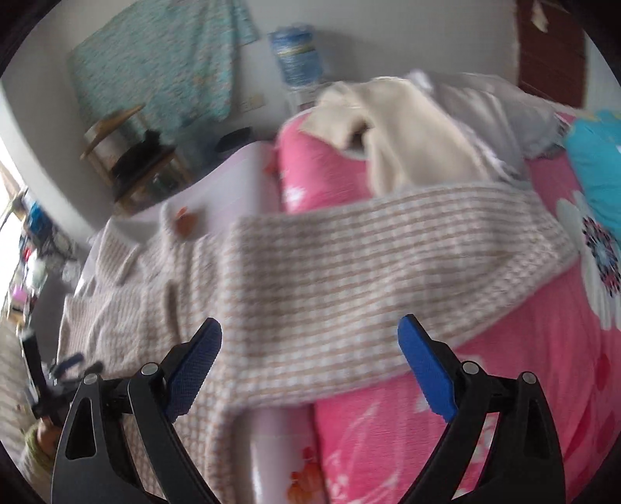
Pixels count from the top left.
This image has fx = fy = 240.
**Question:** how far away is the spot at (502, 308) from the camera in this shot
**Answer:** Roughly 13.9 cm.

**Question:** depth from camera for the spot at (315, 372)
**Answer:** Roughly 15.7 cm.

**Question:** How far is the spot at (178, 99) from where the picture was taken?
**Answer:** Roughly 114.7 cm.

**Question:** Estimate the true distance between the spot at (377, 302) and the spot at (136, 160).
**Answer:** Roughly 128.1 cm.

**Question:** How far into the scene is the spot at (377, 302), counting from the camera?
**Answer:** Roughly 16.5 cm.

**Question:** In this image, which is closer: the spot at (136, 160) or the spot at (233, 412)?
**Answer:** The spot at (233, 412).

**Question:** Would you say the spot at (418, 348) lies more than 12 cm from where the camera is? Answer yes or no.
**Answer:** No.

